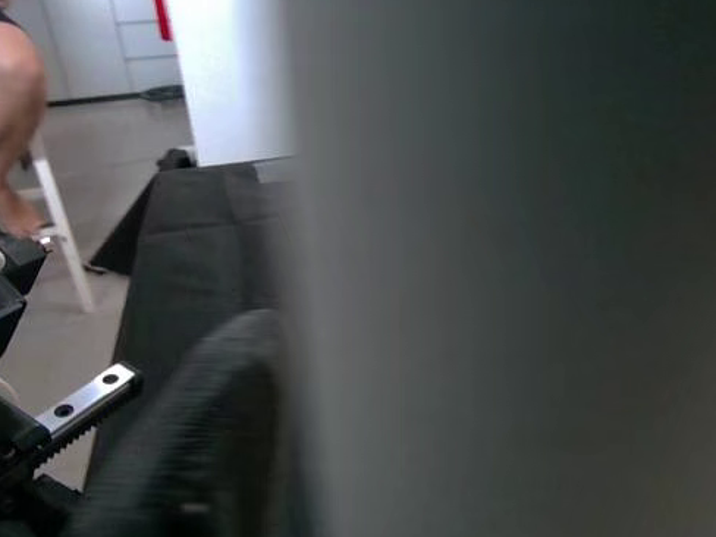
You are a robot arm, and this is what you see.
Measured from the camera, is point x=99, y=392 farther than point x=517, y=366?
yes

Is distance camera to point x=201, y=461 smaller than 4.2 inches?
yes

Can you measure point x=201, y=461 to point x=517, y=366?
Estimated: 1.5 inches.

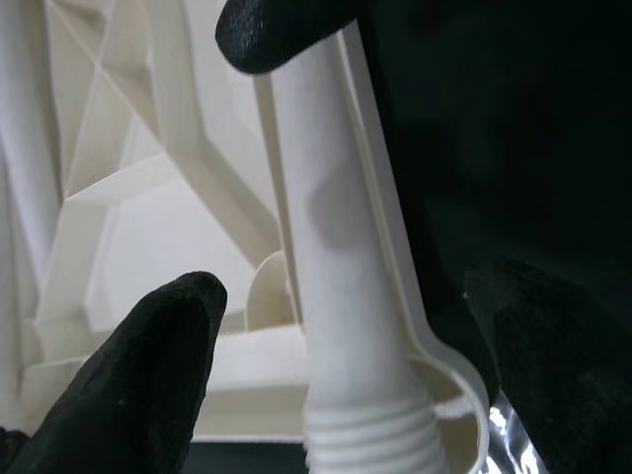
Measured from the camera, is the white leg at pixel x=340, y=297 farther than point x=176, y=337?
yes

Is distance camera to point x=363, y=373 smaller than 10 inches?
yes

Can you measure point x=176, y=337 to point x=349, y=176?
Estimated: 3.5 inches.

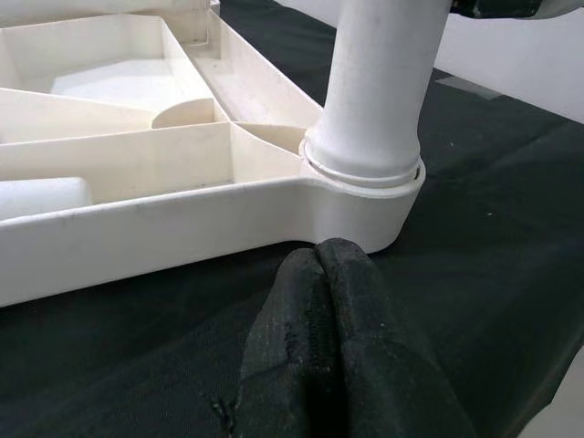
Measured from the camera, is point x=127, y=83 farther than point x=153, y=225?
yes

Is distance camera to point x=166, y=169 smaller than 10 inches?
yes

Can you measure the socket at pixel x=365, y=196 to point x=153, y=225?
Estimated: 3.4 inches.

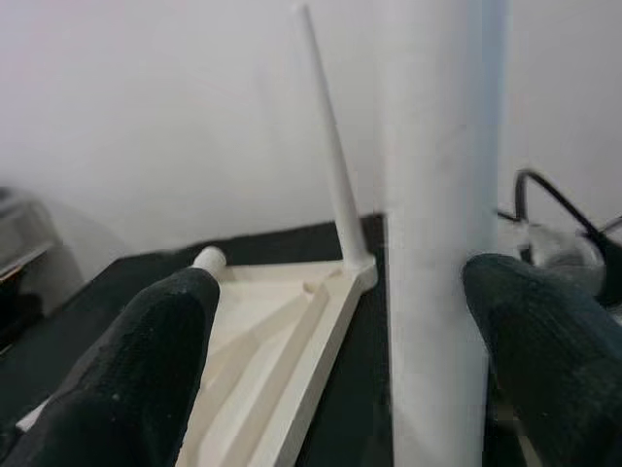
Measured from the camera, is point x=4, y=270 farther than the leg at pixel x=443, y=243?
yes

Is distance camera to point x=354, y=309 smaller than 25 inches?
yes

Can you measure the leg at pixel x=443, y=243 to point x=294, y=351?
Estimated: 15.5 inches.

